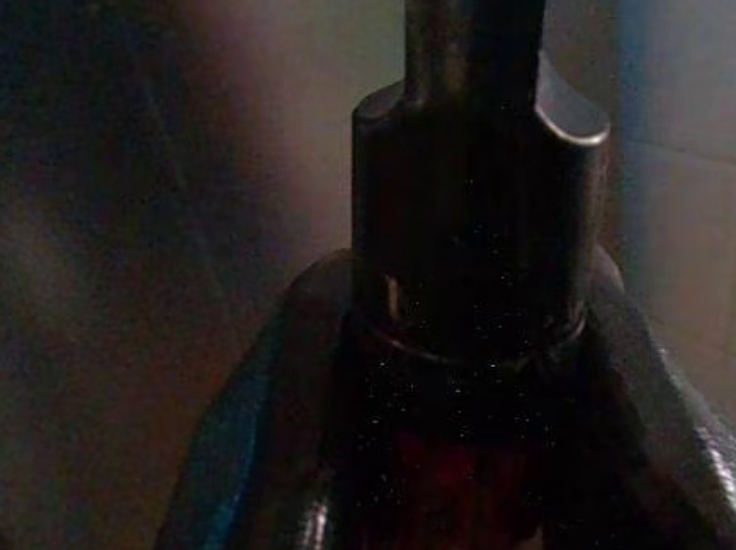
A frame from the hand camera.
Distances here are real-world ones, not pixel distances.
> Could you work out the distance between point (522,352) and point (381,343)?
0.5 inches.
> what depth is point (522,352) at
2.6 inches.
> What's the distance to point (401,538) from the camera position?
3.1 inches.
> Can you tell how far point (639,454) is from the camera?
2.3 inches.
